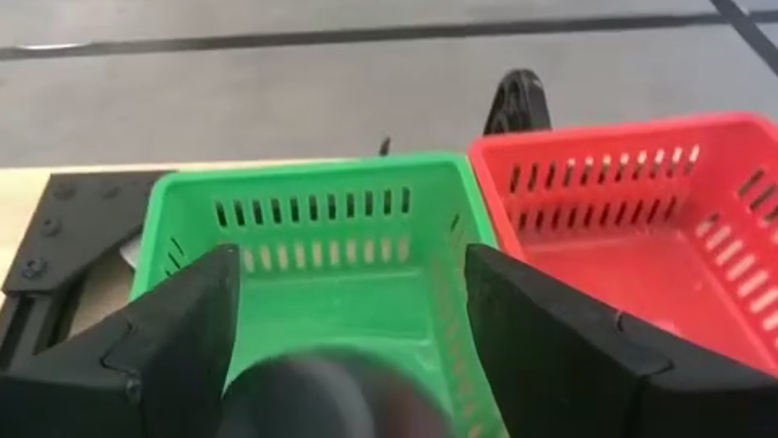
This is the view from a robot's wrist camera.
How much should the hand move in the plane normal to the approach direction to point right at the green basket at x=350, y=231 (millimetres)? 4 to the right, then 37 down
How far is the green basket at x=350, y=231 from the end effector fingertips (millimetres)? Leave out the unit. 96
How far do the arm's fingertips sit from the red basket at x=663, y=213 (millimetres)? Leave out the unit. 175
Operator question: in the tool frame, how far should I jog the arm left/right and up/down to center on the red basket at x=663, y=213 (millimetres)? 137 to the right, then 36 down
